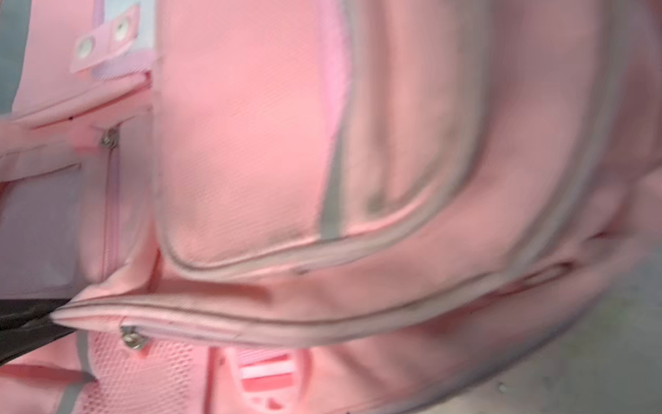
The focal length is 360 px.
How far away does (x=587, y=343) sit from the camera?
17.9 cm

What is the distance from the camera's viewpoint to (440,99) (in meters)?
0.109

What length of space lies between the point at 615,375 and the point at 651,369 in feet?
0.047

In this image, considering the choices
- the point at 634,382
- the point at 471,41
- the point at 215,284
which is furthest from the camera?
the point at 634,382

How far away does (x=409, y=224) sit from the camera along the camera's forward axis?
109 millimetres

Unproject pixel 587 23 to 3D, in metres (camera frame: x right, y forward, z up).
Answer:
(0.073, 0.118, 0.049)

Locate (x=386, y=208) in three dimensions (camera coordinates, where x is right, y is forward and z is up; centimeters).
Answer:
(1.6, 11.0, -0.1)

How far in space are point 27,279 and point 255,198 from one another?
147 mm

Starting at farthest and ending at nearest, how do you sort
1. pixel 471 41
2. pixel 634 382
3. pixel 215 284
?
pixel 634 382 → pixel 215 284 → pixel 471 41

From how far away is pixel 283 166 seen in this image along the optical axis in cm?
12.7

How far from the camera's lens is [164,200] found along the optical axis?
14.4 centimetres

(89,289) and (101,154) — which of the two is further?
(101,154)

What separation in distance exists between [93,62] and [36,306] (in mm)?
141

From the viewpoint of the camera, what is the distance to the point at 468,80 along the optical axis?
0.354ft

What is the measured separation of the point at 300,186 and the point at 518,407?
145 mm

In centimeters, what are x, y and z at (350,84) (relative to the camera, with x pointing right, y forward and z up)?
(0.5, 11.3, 3.4)

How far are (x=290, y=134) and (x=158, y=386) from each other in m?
0.108

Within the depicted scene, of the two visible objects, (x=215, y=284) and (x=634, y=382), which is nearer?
(x=215, y=284)

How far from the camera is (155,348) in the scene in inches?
5.64

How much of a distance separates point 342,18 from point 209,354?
0.405 feet

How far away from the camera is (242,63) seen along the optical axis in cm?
14.1

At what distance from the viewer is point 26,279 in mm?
175

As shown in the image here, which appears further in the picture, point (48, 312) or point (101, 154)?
point (101, 154)
